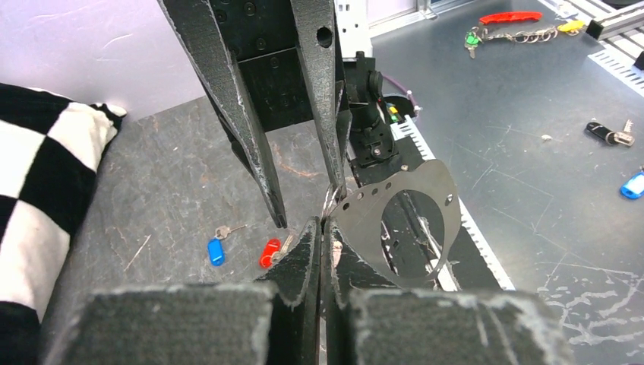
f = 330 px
Of the two, point (187,248) and point (287,146), the farther is point (287,146).
Between point (51,194) and point (609,320), the distance is 81 cm.
Between point (51,194) and point (609,320), the one closer to the camera is point (609,320).
